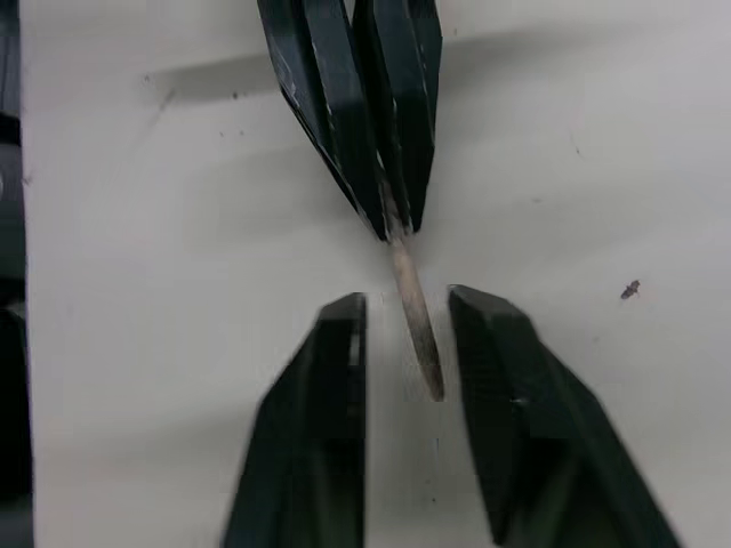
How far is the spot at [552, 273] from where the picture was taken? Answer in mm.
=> 127 millimetres
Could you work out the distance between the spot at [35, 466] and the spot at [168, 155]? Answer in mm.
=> 91 millimetres
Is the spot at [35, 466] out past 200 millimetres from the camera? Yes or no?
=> No
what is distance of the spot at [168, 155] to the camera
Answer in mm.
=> 137 millimetres
